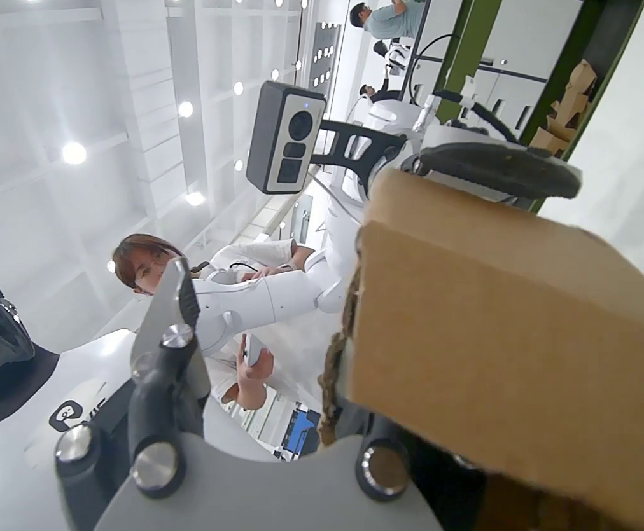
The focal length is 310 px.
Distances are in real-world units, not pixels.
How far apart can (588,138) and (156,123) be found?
4.72 metres

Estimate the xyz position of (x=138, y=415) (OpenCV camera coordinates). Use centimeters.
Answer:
(-4.2, 3.5, 6.5)

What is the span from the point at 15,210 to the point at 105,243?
111.4 cm

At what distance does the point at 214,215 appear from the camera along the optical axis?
17.321ft

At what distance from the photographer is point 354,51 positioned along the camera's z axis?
5607mm

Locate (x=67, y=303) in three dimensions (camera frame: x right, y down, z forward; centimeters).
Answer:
(-326.5, 48.6, 345.8)

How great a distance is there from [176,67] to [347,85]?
3294mm

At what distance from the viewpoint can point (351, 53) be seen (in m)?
5.64

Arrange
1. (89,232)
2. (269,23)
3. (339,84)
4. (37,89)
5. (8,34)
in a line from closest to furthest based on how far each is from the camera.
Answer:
(8,34) < (37,89) < (89,232) < (269,23) < (339,84)

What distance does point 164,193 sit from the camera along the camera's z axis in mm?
4304

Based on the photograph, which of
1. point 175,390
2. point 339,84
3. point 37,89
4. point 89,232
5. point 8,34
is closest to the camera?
point 175,390

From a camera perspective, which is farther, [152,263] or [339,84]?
[339,84]

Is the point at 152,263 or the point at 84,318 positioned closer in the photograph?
the point at 152,263

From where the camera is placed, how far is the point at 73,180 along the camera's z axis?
10.488 ft

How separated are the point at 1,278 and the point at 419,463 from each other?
4.37 m

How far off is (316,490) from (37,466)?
0.37m

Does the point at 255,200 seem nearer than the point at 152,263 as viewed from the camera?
No

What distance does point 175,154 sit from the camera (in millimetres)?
4294

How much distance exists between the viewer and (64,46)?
271.7 centimetres

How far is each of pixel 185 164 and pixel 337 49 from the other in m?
3.89

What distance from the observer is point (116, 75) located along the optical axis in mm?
3304

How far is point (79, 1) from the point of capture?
106.42 inches

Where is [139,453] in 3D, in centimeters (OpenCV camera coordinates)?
(-3.8, 4.0, 5.9)
